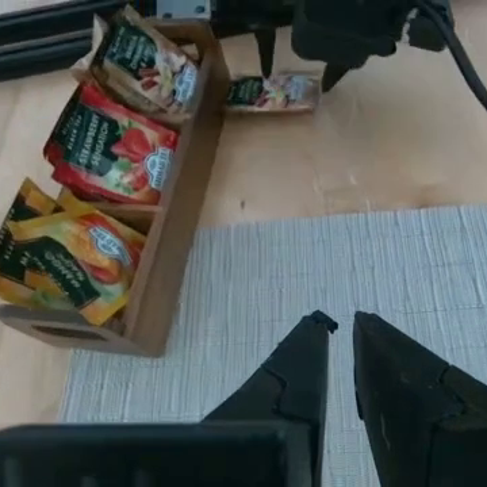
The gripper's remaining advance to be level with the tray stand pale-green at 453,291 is 15.5 cm.
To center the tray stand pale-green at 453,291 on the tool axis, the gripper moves 9.0 cm right and 6.5 cm down.
